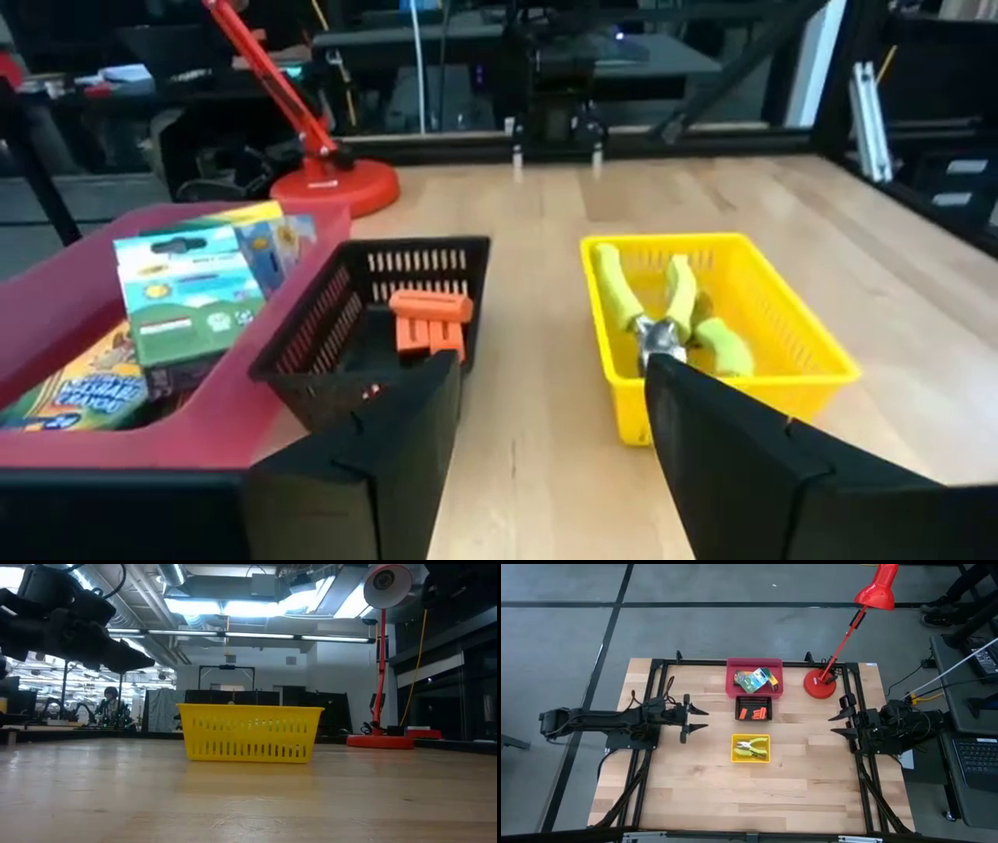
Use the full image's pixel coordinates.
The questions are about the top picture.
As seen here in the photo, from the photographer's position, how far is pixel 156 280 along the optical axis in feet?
1.054

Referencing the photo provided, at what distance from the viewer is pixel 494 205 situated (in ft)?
1.902

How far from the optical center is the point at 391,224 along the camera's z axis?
0.548m

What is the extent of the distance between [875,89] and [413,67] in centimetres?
78.4

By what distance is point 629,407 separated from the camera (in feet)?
0.814

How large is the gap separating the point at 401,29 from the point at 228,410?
942 mm

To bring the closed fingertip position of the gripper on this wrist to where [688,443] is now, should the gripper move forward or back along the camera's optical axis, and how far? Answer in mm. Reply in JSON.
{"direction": "back", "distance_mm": 24}

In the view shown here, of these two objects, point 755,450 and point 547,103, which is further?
point 547,103

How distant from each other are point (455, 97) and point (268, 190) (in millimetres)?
540

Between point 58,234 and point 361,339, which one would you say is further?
point 58,234

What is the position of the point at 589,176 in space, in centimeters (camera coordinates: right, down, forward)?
(11.2, -14.2, 65.4)

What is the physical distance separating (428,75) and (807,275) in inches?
32.92

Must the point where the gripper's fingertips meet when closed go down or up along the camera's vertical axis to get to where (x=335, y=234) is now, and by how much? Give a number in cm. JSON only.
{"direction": "up", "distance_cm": 5.9}

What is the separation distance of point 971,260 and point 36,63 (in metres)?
3.732

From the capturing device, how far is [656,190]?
1.962ft

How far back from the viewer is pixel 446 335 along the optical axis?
0.307 m

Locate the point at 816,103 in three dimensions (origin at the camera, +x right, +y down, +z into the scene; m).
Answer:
(0.426, -0.249, 0.681)

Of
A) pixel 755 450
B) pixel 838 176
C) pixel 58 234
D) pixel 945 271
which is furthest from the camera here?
pixel 58 234

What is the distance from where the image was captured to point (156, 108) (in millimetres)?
2045

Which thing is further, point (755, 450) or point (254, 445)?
point (254, 445)

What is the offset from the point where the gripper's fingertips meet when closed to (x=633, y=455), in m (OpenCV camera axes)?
(0.059, 0.071, 0.158)

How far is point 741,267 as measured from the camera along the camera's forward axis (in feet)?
1.121

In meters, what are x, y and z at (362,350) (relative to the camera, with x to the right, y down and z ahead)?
(-0.099, 0.046, 0.353)

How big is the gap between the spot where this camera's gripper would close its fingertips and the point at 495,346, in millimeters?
248

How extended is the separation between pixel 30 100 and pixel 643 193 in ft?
8.547

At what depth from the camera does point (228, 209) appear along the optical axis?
16.38 inches

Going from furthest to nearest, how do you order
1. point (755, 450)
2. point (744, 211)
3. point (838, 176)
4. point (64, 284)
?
point (838, 176)
point (744, 211)
point (64, 284)
point (755, 450)
